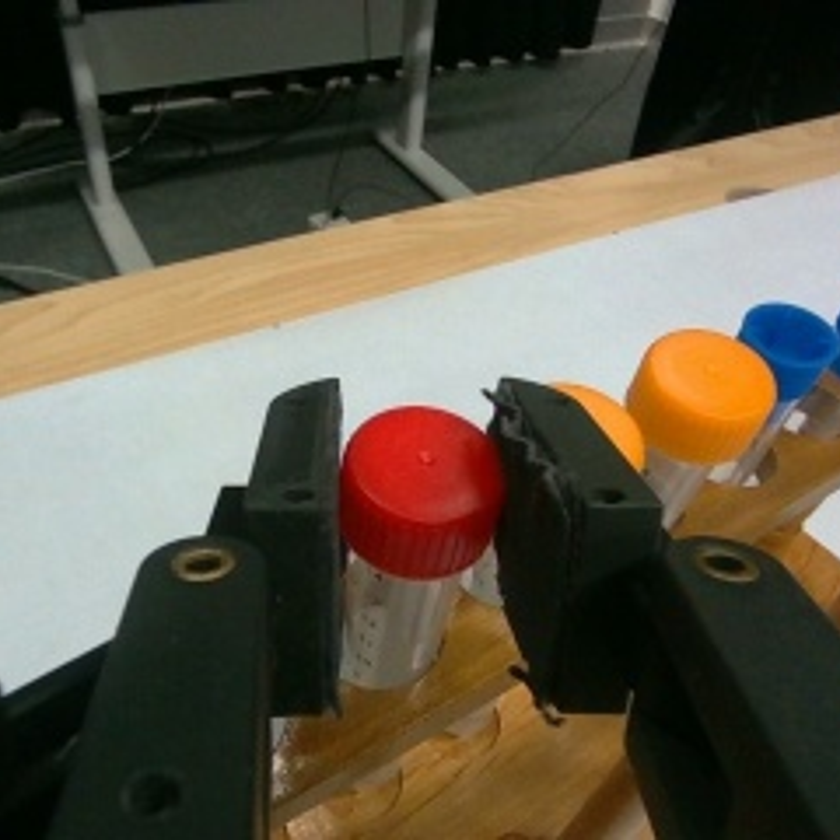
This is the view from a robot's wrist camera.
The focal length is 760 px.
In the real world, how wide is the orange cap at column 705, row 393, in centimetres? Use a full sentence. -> The real width of the orange cap at column 705, row 393 is roughly 1.9 cm.
